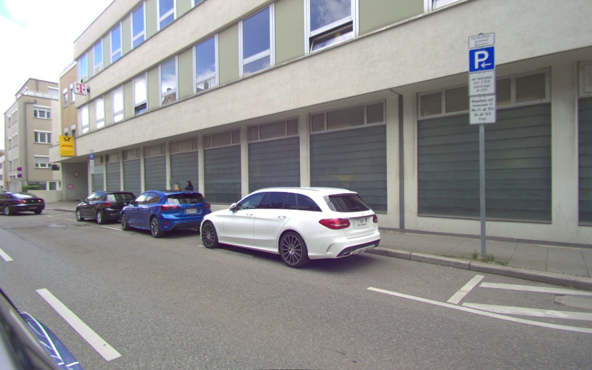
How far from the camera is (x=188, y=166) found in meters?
16.6

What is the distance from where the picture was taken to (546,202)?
696 centimetres

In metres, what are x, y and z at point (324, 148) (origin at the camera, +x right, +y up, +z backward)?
(1.16, 1.19, -10.78)

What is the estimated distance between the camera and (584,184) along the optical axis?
6.47m

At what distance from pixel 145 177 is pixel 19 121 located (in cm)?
2767

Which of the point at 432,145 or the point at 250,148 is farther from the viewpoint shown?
the point at 250,148

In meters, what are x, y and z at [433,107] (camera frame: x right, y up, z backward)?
(3.92, 2.03, -8.45)

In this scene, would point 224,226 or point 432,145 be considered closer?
point 224,226

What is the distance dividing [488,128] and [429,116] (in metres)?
1.45

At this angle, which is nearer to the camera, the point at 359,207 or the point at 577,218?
the point at 359,207

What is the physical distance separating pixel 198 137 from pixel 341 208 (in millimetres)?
12170

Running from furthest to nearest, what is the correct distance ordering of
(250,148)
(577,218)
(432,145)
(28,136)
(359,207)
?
(28,136)
(250,148)
(432,145)
(577,218)
(359,207)

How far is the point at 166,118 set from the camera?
52.4 feet

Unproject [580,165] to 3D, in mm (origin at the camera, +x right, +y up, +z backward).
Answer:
(6101, 386, -6490)

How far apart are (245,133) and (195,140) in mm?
4041

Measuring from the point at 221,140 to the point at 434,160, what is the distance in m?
9.63

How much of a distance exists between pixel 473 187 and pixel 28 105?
144 ft

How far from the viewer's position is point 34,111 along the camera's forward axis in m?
34.8

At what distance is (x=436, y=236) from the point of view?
7.78 metres

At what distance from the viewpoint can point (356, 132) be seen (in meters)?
9.98

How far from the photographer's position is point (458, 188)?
26.4 ft

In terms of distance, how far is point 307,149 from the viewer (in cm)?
1118

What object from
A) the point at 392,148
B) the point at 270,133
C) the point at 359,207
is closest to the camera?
the point at 359,207
